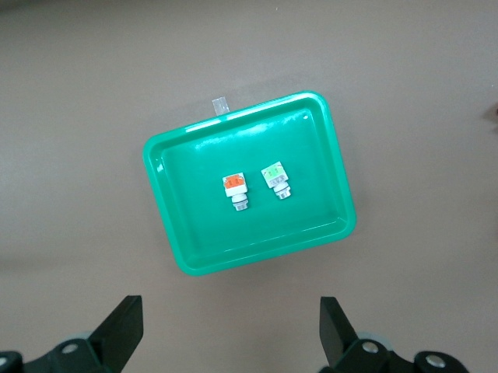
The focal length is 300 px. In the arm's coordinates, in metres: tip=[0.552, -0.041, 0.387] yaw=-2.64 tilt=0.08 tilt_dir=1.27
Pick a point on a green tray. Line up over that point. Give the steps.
Green tray: pixel (288, 130)
Going straight down, the gripper lands at: (258, 192)
Error right in the image ≈ 0.053 m
Error up in the image ≈ 0.111 m
Image right, in the arm's axes = (cos(yaw), sin(yaw)) = (cos(-2.64), sin(-2.64)) = (-0.877, -0.481)
Image up, in the arm's axes = (-sin(yaw), cos(yaw)) = (0.481, -0.877)
Move = error right · image right + error up · image up = 0.053 · (-0.877, -0.481) + 0.111 · (0.481, -0.877) = (0.007, -0.123) m
New position = tip + move = (0.552, -0.041) + (0.007, -0.123) = (0.559, -0.164) m
Length of the move = √(0.007² + (-0.123)²) = 0.123 m
Lined up before the move (within 0.02 m)? 0.123 ≥ 0.02, so no
